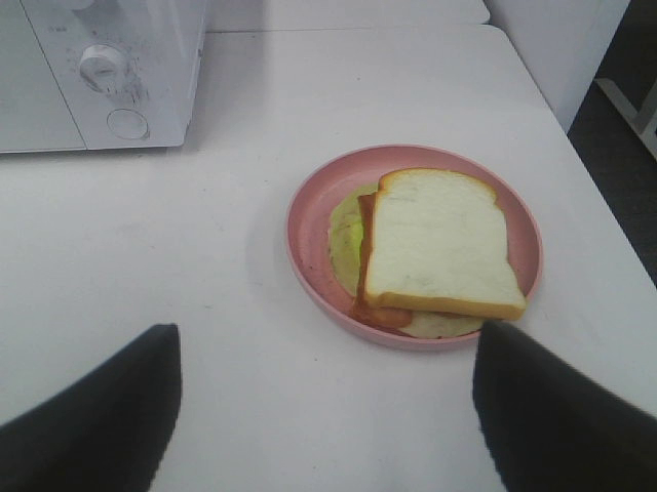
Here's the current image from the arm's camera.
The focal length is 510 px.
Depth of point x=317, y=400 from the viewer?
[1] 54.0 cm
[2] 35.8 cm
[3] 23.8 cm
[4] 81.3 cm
[2] 35.8 cm
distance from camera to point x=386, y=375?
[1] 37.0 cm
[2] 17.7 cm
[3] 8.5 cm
[1] 37.0 cm
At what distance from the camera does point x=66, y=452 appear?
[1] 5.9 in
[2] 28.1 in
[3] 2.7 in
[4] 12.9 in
[3] 2.7 in
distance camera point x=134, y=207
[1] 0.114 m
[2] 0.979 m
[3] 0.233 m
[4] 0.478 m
[4] 0.478 m
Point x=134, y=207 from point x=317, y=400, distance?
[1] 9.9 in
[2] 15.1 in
[1] 9.9 in
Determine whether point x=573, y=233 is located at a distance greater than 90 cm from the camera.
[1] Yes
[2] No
[2] No
